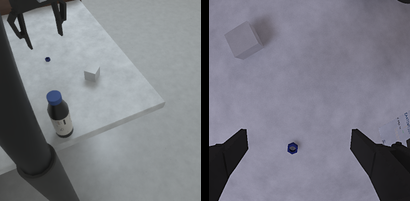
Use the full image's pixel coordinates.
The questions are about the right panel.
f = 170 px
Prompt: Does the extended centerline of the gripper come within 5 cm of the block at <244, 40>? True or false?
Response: False

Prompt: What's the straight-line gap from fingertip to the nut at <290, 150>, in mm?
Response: About 129 mm

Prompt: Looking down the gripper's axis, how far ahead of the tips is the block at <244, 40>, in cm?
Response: About 7.8 cm

